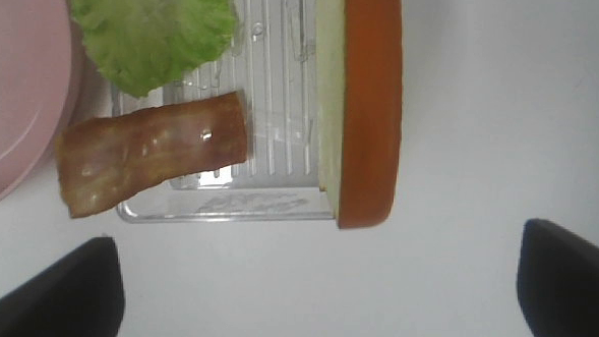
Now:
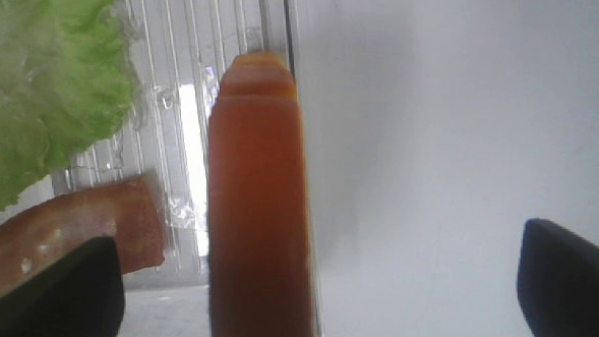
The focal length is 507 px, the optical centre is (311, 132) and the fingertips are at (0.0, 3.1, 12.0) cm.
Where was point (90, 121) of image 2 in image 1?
[199, 46]
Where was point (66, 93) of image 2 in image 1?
[185, 22]
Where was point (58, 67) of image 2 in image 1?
[182, 2]
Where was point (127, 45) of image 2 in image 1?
out of view
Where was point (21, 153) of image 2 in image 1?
[152, 61]
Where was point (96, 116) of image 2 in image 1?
[204, 43]
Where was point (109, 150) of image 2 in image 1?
[210, 72]
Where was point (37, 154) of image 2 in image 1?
[160, 66]
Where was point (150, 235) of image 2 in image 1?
[237, 139]
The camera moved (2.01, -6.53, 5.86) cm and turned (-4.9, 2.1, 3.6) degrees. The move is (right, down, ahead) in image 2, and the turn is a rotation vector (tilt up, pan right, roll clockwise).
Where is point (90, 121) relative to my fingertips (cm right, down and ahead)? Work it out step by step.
Same point in image 1: (199, 46)
Lens distortion: small
Corrected for the turn = (199, 46) rotated by (4.9, -2.1, -3.6) degrees = (170, 8)
Parallax in y = 8 − 121 = -113 px
Pixels from centre = 8 − 132 = -124 px
Depth = (focal length × move down − pixels from centre × move ahead) ÷ parallax = (507 × (-6.53) − (-124) × 5.86) ÷ (-113) = (-3310.71 − (-726.64)) ÷ (-113) = -2584.07 ÷ (-113) = 22.9 cm
Right of the camera = (x − centre x) × depth ÷ focal length = (90 − 311) × 22.9 ÷ 507 = -10.0 cm
Down from the camera = (y − centre y) × depth ÷ focal length = (121 − 132) × 22.9 ÷ 507 = -0.5 cm
From the fingertips = (right, down, depth) − fingertips = (-10.0, -0.5, 22.9) − (0.0, 3.1, 12.0) = (-10.0, -3.6, 10.9) cm
If I closed now, would that point be between the fingertips? no
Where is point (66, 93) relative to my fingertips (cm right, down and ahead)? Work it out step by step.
Same point in image 1: (185, 22)
Lens distortion: small
Corrected for the turn = (185, 22) rotated by (4.9, -2.1, -3.6) degrees = (154, -17)
Parallax in y = -17 − 93 = -110 px
Pixels from centre = -17 − 132 = -149 px
Depth = (focal length × move down − pixels from centre × move ahead) ÷ parallax = (507 × (-6.53) − (-149) × 5.86) ÷ (-110) = (-3310.71 − (-873.14)) ÷ (-110) = -2437.57 ÷ (-110) = 22.2 cm
Right of the camera = (x − centre x) × depth ÷ focal length = (66 − 311) × 22.2 ÷ 507 = -10.7 cm
Down from the camera = (y − centre y) × depth ÷ focal length = (93 − 132) × 22.2 ÷ 507 = -1.7 cm
From the fingertips = (right, down, depth) − fingertips = (-10.7, -1.7, 22.2) − (0.0, 3.1, 12.0) = (-10.7, -4.8, 10.2) cm
If I closed now, would that point be between the fingertips? no
